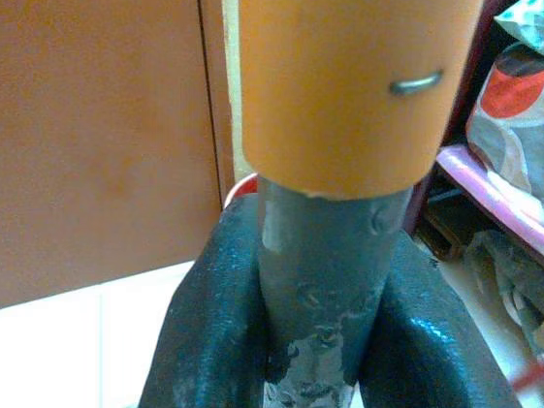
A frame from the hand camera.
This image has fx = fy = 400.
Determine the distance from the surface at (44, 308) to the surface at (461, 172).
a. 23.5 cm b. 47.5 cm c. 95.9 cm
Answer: c. 95.9 cm
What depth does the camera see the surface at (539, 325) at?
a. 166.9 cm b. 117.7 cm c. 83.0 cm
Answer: c. 83.0 cm
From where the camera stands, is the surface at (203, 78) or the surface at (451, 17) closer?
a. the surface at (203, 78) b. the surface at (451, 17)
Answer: b. the surface at (451, 17)
